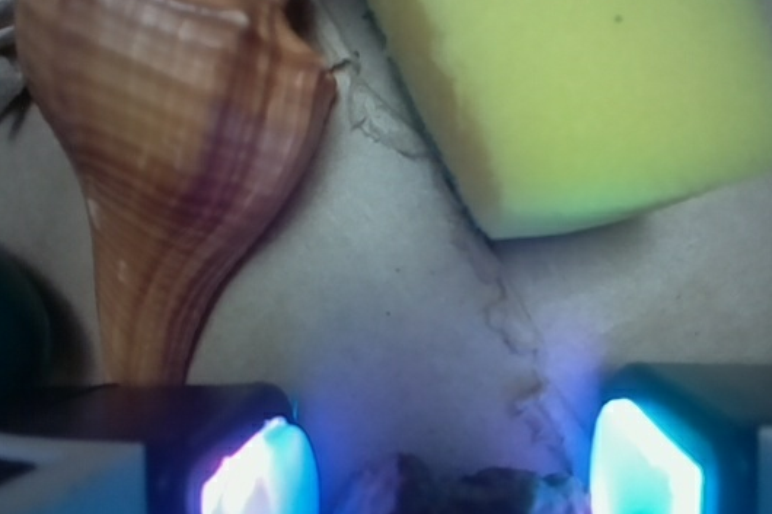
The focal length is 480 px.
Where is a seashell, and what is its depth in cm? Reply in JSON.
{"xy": [165, 105], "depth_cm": 4.3}
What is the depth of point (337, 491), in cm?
6.5
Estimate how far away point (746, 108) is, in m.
0.039
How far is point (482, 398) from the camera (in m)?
0.064
